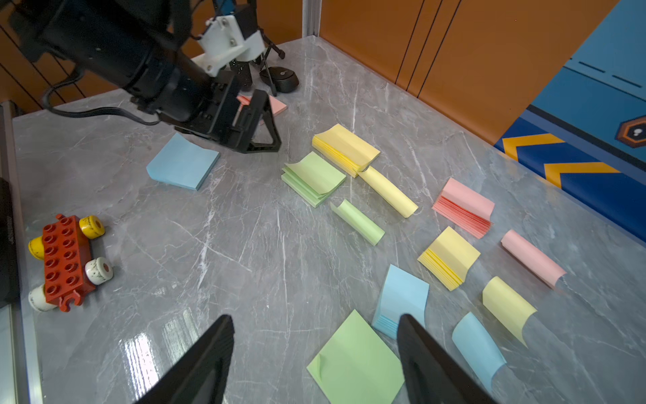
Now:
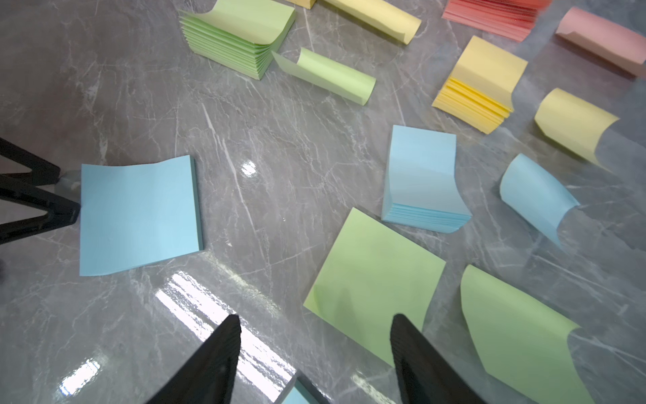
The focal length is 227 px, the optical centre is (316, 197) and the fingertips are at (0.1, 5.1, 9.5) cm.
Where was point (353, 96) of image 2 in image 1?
[369, 237]
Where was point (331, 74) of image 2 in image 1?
[358, 219]
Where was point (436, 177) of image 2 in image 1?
[412, 308]
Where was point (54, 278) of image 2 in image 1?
[149, 288]
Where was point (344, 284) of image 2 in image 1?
[338, 364]
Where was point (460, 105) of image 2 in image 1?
[433, 266]
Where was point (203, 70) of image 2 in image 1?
[284, 190]
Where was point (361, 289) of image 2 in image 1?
[348, 372]
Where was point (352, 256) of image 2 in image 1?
[346, 344]
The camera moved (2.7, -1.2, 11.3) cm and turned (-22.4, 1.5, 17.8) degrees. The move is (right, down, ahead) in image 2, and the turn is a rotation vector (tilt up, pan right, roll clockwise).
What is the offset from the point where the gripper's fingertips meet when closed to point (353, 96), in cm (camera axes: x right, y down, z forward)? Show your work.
Match in image 1: (369, 237)
Lens distortion: small, but non-square pixels can throw off triangulation
Depth by eye: about 19.7 cm
Right of the camera: about 3.2 cm
Down from the camera: about -8.1 cm
From the fingertips = (right, down, depth) - fingertips = (3.2, -8.1, 19.7) - (0.1, 5.1, 9.5) = (3.1, -13.2, 10.2) cm
Between the fingers? no
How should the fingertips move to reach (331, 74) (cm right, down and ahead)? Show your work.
Match in image 1: (358, 219)
Lens distortion: small, but non-square pixels can throw off triangulation
Depth by eye: about 19.9 cm
Right of the camera: about 1.3 cm
Down from the camera: about -10.1 cm
From the fingertips = (right, down, depth) - fingertips = (1.3, -10.1, 19.9) - (0.1, 5.1, 9.5) = (1.2, -15.2, 10.4) cm
Between the fingers? no
